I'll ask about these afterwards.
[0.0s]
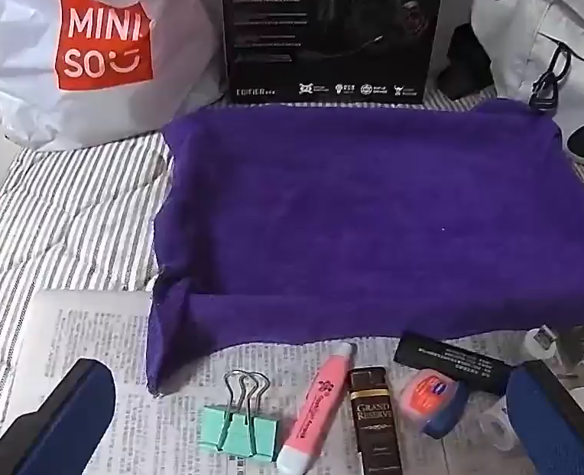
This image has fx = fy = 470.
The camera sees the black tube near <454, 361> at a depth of 0.266m.
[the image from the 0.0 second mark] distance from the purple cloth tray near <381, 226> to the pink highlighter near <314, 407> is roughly 0.156m
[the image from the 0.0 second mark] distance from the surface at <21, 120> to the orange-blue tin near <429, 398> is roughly 0.431m
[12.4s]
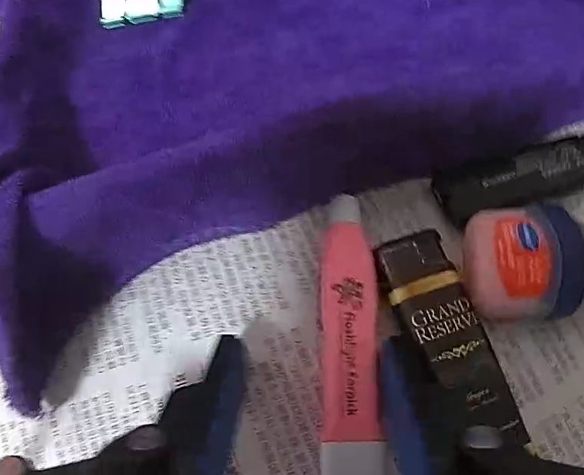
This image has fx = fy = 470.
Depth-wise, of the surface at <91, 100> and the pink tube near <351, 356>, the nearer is the pink tube near <351, 356>.
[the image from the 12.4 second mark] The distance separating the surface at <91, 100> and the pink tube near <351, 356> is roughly 0.147m.
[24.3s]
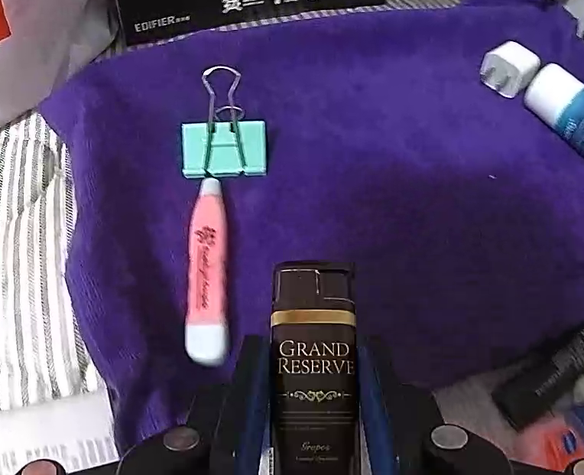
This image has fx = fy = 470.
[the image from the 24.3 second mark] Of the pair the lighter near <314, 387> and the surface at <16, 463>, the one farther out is the surface at <16, 463>.
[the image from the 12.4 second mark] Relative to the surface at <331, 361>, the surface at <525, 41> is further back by 0.074m.
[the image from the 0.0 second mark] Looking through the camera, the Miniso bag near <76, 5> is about 0.321m away.
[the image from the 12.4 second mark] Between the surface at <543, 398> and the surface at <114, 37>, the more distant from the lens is the surface at <114, 37>.
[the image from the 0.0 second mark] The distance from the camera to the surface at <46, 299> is 0.306m.
